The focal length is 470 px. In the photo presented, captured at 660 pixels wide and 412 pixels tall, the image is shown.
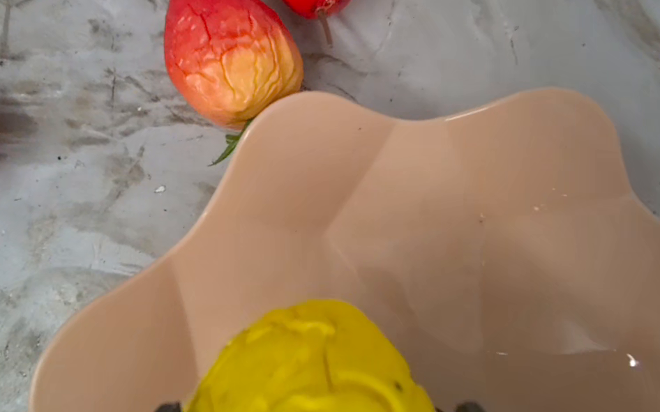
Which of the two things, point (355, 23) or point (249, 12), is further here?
point (355, 23)

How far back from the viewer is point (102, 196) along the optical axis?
0.205 m

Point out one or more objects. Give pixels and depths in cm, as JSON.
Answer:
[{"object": "fruit bowl", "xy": [564, 219], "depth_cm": 18.1}, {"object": "strawberry", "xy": [226, 44], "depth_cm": 16.7}]

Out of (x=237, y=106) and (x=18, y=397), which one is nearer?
(x=237, y=106)

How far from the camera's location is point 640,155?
232 mm

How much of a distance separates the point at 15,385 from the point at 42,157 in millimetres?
88

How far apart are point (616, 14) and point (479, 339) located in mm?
172

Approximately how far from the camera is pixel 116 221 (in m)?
0.204

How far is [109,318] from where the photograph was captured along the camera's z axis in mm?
141

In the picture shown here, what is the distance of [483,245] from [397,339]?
0.051 metres

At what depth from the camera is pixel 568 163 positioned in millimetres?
167

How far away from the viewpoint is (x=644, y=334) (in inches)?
7.23

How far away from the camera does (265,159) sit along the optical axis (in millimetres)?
152

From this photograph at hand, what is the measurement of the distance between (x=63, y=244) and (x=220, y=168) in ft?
0.238

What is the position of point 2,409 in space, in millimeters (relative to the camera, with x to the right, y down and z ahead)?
(-130, 75, 192)

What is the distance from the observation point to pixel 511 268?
195mm

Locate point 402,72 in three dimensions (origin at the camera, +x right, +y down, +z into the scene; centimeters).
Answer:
(3.5, -6.2, 22.5)

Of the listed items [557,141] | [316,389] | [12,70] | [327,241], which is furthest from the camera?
[12,70]
